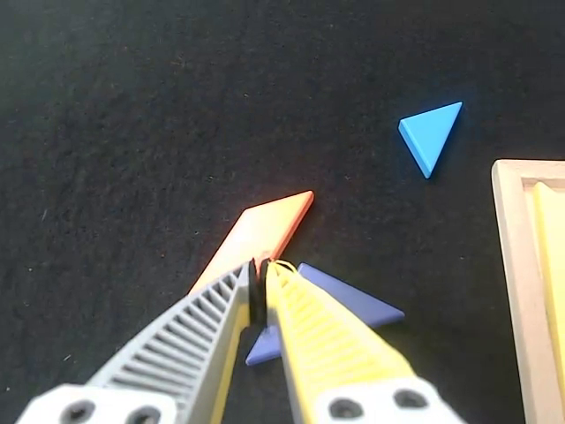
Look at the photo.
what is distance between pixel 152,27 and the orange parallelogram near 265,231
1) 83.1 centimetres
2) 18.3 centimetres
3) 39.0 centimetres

2

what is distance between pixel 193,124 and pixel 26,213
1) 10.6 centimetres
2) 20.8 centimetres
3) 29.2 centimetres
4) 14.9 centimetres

1

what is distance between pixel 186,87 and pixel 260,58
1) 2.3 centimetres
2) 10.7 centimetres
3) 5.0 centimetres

3

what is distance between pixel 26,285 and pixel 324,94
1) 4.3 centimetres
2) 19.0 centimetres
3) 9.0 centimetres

2

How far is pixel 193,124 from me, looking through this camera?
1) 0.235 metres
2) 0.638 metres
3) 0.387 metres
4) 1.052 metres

1

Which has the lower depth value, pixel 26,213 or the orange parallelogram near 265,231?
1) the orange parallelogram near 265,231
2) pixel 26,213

1

